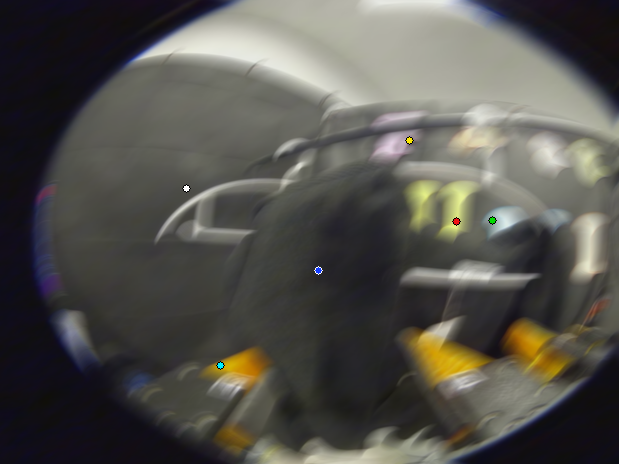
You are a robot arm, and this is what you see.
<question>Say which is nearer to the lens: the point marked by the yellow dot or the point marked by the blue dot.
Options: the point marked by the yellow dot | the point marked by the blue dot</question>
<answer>the point marked by the blue dot</answer>
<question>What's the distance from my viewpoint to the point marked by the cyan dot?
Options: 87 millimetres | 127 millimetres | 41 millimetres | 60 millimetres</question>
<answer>87 millimetres</answer>
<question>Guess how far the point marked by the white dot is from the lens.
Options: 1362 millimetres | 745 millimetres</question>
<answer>745 millimetres</answer>
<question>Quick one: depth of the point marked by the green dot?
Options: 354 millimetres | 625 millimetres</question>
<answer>625 millimetres</answer>
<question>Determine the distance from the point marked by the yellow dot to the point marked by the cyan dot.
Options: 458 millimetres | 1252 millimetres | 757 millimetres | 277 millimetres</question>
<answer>1252 millimetres</answer>
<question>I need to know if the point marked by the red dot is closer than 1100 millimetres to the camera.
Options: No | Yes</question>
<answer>Yes</answer>
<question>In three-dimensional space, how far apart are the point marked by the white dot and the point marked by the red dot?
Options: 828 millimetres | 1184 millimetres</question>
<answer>1184 millimetres</answer>
